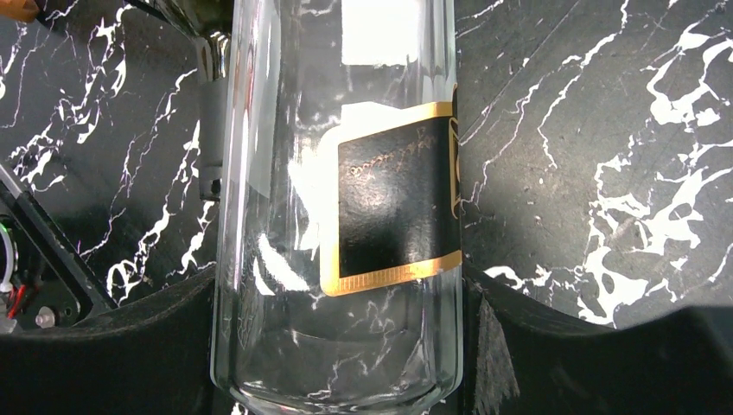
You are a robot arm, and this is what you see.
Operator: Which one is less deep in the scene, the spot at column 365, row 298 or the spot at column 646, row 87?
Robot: The spot at column 365, row 298.
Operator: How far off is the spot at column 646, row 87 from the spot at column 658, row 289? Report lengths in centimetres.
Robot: 9.1 centimetres.
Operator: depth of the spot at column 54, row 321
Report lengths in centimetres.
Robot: 30.4 centimetres.
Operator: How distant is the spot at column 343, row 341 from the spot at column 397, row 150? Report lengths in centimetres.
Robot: 4.9 centimetres.
